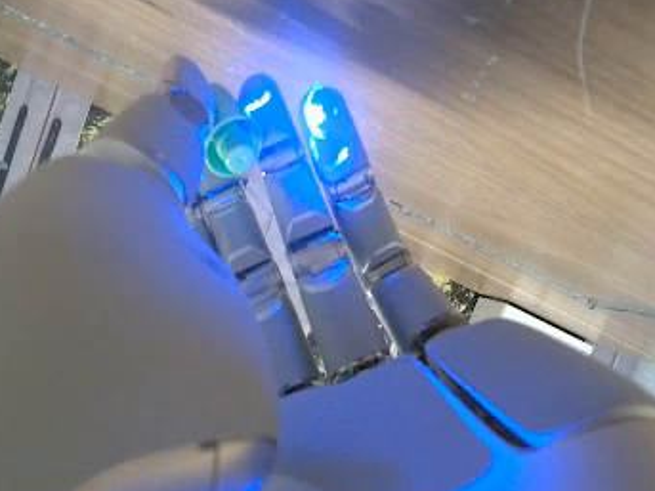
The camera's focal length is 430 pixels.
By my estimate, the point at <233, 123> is 13.1 cm from the camera.
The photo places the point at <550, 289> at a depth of 40.2 cm.
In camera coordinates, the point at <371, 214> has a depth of 13.2 cm.
